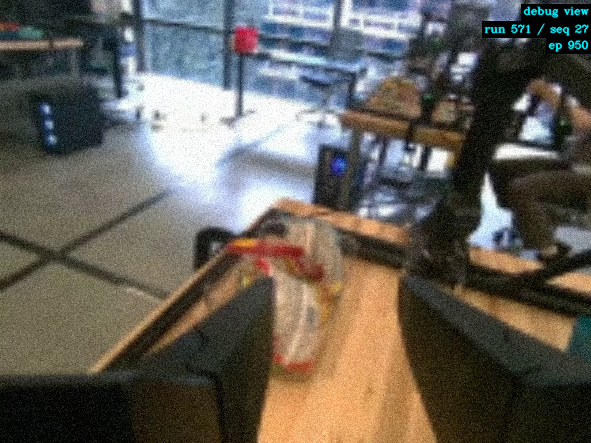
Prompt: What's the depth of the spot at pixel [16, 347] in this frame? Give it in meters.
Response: About 1.60 m

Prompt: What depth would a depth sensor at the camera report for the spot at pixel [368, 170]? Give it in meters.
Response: About 2.90 m

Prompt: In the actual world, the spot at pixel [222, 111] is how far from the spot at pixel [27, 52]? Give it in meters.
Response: About 2.05 m

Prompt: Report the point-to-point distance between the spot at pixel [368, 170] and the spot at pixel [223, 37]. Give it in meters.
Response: About 3.24 m

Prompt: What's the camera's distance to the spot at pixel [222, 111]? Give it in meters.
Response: About 4.86 m

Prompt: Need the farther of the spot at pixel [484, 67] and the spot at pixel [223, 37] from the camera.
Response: The spot at pixel [223, 37]

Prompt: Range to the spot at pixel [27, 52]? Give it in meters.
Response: About 3.24 m

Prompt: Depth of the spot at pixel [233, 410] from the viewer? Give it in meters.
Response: About 0.06 m

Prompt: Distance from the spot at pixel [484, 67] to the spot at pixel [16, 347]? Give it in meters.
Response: About 1.87 m

